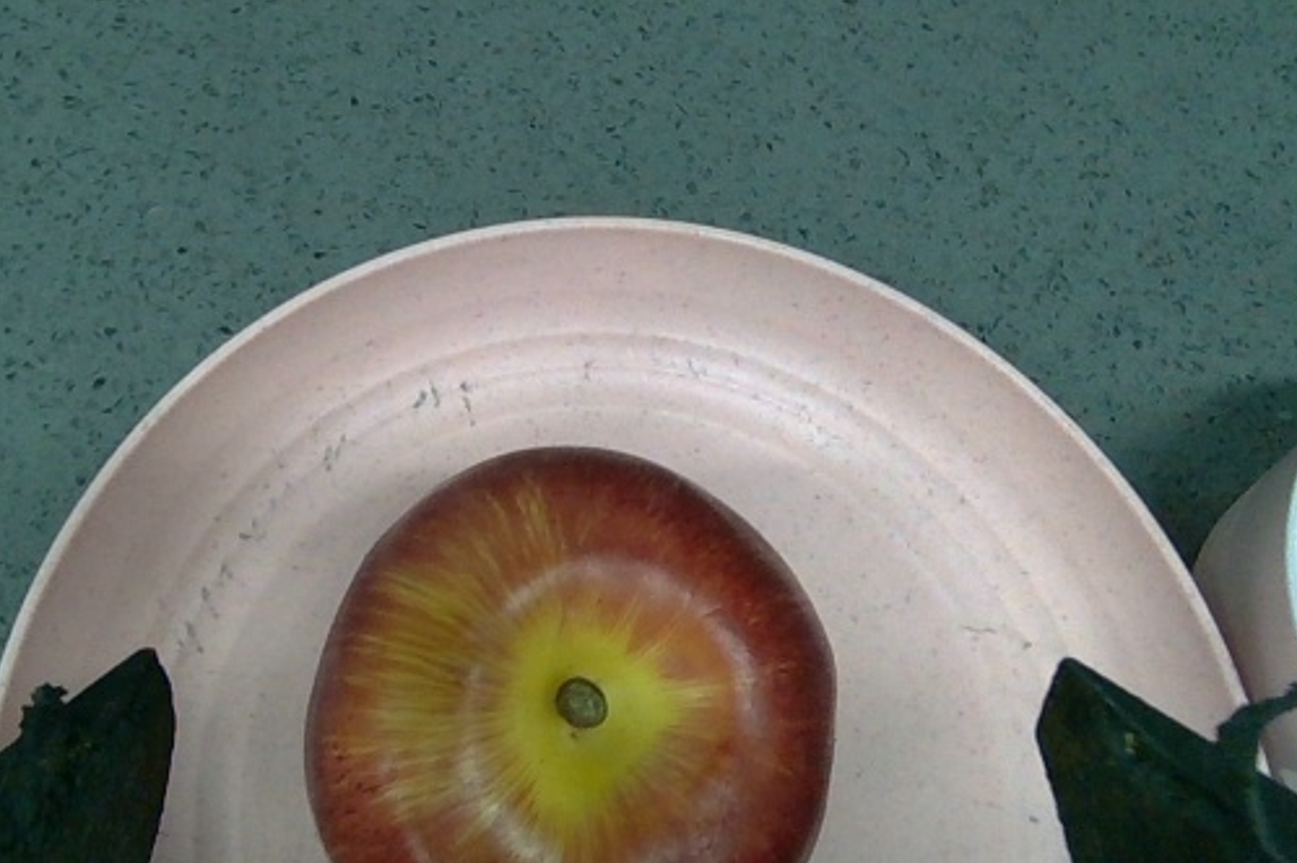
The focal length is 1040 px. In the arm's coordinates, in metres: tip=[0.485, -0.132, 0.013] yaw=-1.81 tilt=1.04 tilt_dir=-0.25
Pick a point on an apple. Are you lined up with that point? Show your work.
Apple: at (570, 723)
Spot straight below the gripper: (570, 780)
Offset right in the picture ≈ 0.000 m
Offset up in the picture ≈ 0.006 m
Picture right, in the arm's axes = (cos(yaw), sin(yaw)) = (cos(-1.81), sin(-1.81)) = (-0.237, -0.972)
Picture up, in the arm's axes = (-sin(yaw), cos(yaw)) = (0.972, -0.237)
Move = offset right × picture right + offset up × picture up = 0.000 × (-0.237, -0.972) + 0.006 × (0.972, -0.237) = (0.006, -0.001) m
Goal = tip + move = (0.485, -0.132) + (0.006, -0.001) = (0.491, -0.133) m
Distance to move = √(0.006² + (-0.001)²) = 0.006 m
Lined up (within 0.02 m)? 0.006 < 0.02, so yes
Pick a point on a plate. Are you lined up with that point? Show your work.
Plate: at (918, 518)
Spot straight below the gripper: (570, 780)
Offset right in the picture ≈ 0.081 m
Offset up in the picture ≈ 0.071 m
Picture right, in the arm's axes = (cos(yaw), sin(yaw)) = (cos(-1.81), sin(-1.81)) = (-0.237, -0.972)
Picture up, in the arm's axes = (-sin(yaw), cos(yaw)) = (0.972, -0.237)
Move = offset right × picture right + offset up × picture up = 0.081 × (-0.237, -0.972) + 0.071 × (0.972, -0.237) = (0.050, -0.096) m
Goal = tip + move = (0.485, -0.132) + (0.050, -0.096) = (0.535, -0.228) m
Distance to move = √(0.050² + (-0.096)²) = 0.108 m
Lined up (within 0.02 m)? 0.108 ≥ 0.02, so no
